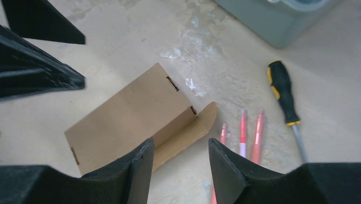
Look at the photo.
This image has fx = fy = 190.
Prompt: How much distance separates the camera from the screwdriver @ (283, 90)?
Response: about 27.0 cm

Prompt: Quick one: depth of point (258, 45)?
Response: about 32.5 cm

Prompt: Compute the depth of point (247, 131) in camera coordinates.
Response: about 28.3 cm

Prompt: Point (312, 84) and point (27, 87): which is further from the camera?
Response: point (312, 84)

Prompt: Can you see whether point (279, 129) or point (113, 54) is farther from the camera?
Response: point (113, 54)

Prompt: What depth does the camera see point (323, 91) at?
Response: about 28.3 cm

